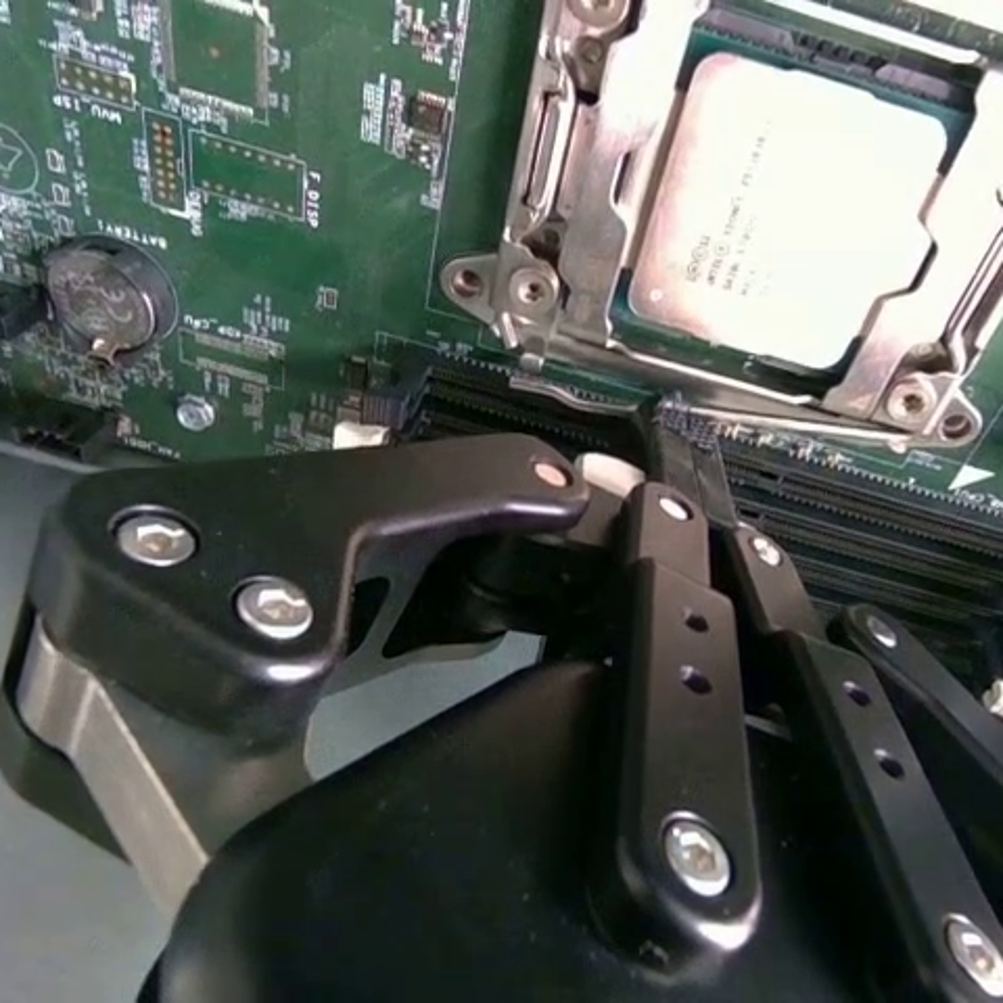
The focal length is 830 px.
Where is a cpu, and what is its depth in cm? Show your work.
Pixel: (784, 210)
Endpoints: (751, 351), (836, 82)
Apparent size = sqrt((836 - 751)^2 + (351 - 82)^2) = 282 px
Actual size: about 4.3 cm
Depth = focal length * actual size / apparent size = 830 * 4.3 / 282 = 12.7 cm
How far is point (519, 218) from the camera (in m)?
0.14
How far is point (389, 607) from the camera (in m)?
0.10
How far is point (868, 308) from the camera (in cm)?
13.5
